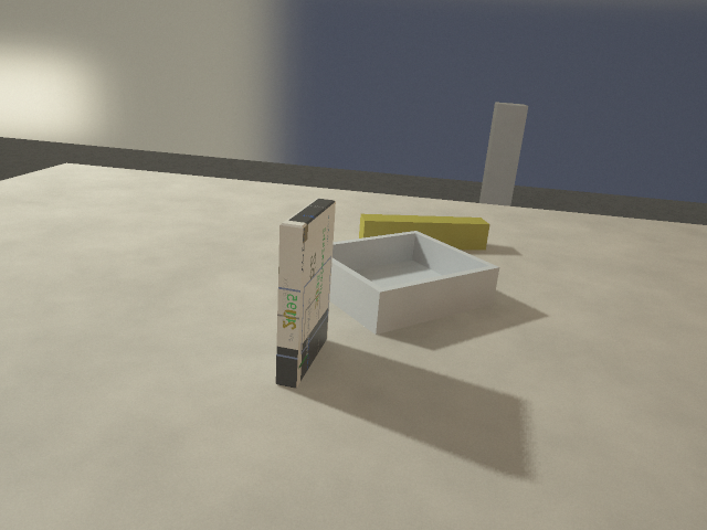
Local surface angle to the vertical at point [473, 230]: 2 deg
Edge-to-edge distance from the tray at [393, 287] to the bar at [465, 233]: 3.4 centimetres
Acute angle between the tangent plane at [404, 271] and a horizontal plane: 0 deg
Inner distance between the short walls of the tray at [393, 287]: 8.6 centimetres
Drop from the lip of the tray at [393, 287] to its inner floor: 2.1 centimetres
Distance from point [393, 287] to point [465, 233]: 17.2 centimetres
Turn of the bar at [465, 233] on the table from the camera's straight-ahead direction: 80 deg
